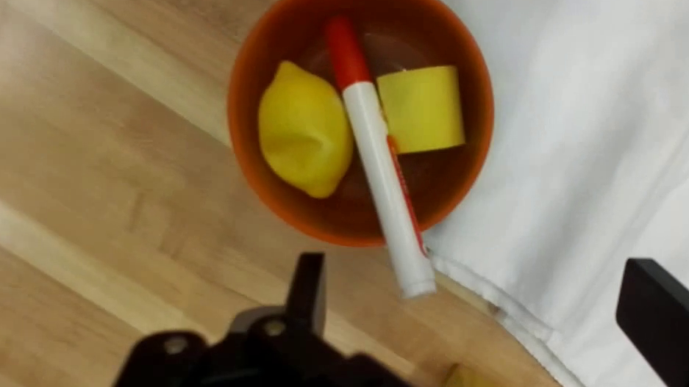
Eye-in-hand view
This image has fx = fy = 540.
> Please report the distance between the lens and the orange bowl seen at (478, 101). Reply in plain English.
The orange bowl seen at (478, 101) sits about 24.4cm away.
> The lemon seen at (307, 131) or point (490, 190), farther from camera? Reply in plain English.
Point (490, 190) is the more distant one.
> Where along the depth axis is the marker seen at (378, 158), counting from the camera? Reply in plain English.
About 24.5cm from the camera.
> Ranking point (312, 83) and point (129, 133) by distance from the camera, which comes out farther? Reply in plain English.
Point (129, 133), by depth.
